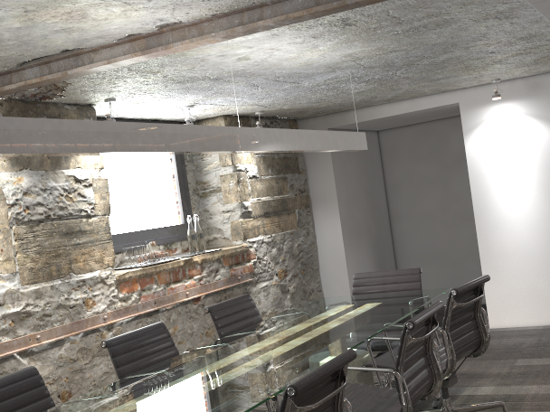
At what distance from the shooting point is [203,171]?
22.1 ft

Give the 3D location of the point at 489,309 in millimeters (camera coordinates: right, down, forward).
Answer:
(1912, 922, 7055)

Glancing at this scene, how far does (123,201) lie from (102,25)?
9.40 ft

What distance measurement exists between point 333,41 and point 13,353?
2323mm

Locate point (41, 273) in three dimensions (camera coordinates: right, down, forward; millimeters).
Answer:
(-1317, 381, 4580)

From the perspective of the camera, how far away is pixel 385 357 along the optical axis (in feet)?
14.0

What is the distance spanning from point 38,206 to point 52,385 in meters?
1.01

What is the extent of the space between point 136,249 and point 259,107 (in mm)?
1633

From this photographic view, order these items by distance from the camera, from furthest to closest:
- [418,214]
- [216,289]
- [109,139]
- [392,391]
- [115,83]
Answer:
[418,214]
[216,289]
[115,83]
[392,391]
[109,139]

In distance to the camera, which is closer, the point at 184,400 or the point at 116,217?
the point at 184,400

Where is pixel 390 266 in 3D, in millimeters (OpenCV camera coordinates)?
(1262, 658, 8721)

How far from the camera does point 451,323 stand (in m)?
4.02

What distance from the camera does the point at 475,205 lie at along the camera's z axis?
7.05m

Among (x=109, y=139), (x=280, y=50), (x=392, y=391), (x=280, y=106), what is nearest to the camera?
(x=109, y=139)

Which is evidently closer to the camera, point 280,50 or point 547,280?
point 280,50

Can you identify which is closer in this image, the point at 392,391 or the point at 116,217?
the point at 392,391

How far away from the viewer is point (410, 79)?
5.94m

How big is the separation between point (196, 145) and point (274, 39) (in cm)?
82

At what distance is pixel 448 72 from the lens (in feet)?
19.3

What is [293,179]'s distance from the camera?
24.6ft

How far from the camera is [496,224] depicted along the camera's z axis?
6978 mm

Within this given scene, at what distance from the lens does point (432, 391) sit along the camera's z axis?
360 centimetres

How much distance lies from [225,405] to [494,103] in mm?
4918
